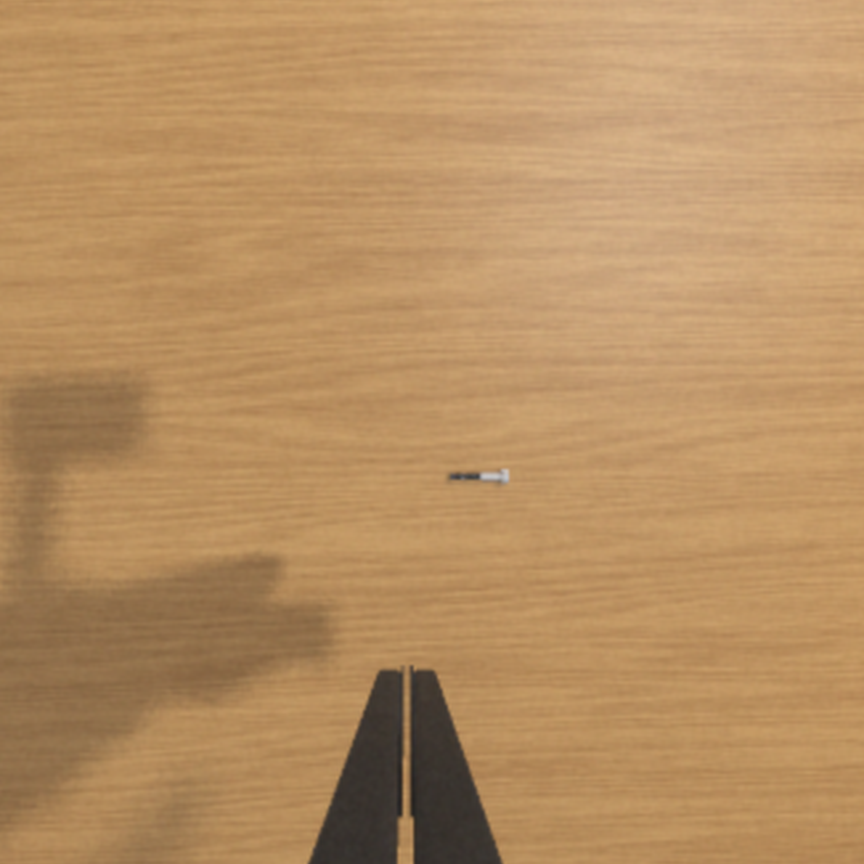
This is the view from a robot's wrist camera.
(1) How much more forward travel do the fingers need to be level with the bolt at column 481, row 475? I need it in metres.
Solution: 0.126
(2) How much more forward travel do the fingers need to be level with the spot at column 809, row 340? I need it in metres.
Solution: 0.133
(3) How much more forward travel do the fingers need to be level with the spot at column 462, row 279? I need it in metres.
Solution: 0.131
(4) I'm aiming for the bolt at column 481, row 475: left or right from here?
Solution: right
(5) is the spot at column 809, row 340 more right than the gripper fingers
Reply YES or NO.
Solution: YES.
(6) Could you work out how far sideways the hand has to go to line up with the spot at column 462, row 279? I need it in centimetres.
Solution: right by 2.0
